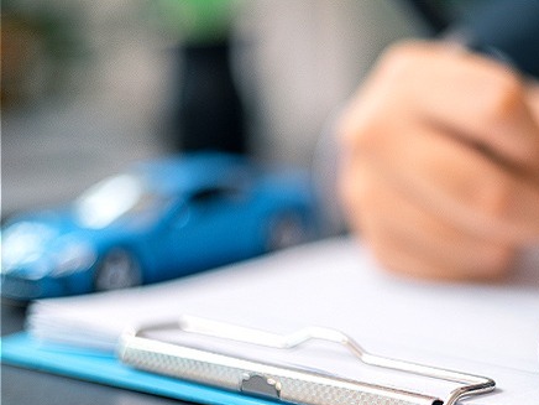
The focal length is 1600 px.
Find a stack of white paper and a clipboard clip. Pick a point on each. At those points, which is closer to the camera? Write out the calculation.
Stack of white paper: at (509, 322), depth ≈ 51.9 cm
Clipboard clip: at (296, 379), depth ≈ 45.0 cm
Compare the depths: 45.0 < 51.9
Closer to the camera: clipboard clip
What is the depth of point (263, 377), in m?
0.457
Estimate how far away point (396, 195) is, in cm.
58.6
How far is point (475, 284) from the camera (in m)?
0.583
